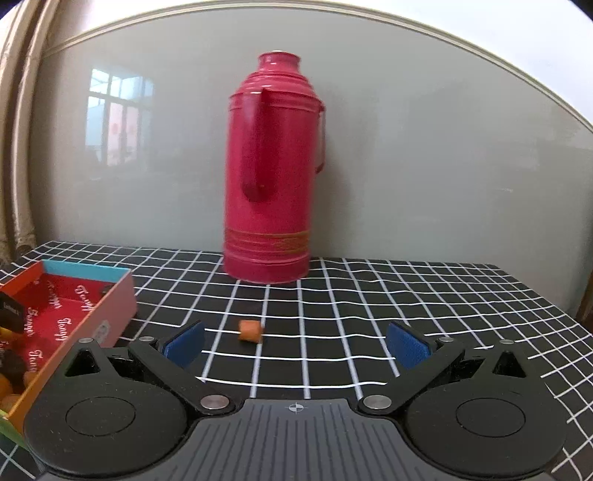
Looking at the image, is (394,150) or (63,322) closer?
(63,322)

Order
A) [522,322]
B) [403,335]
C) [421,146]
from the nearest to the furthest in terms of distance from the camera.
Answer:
1. [403,335]
2. [522,322]
3. [421,146]

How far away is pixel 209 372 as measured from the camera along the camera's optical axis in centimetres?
23.5

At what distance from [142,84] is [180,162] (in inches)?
8.26

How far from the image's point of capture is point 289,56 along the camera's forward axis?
0.35 meters

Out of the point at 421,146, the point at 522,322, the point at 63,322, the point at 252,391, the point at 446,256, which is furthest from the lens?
the point at 446,256

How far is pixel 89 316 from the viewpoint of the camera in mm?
193

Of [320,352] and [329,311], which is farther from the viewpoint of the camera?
[329,311]

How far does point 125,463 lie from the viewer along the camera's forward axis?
0.03 metres

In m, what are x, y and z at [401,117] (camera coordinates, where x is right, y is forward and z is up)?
(0.215, 0.488, 0.283)

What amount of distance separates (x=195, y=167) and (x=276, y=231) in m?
0.24

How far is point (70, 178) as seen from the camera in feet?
1.59

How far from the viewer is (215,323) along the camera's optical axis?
0.31 m

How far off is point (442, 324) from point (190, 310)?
33.8cm

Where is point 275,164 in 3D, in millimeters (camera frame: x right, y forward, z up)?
(-29, 365, 126)

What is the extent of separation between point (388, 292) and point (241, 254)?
0.24 metres

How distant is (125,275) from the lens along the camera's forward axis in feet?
0.90

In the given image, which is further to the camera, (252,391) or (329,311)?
(329,311)

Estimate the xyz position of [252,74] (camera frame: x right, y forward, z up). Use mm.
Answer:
(-66, 355, 277)

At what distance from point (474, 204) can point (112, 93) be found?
87.2cm

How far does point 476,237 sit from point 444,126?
10.86 inches

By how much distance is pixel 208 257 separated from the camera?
0.51 metres

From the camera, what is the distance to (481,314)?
361mm
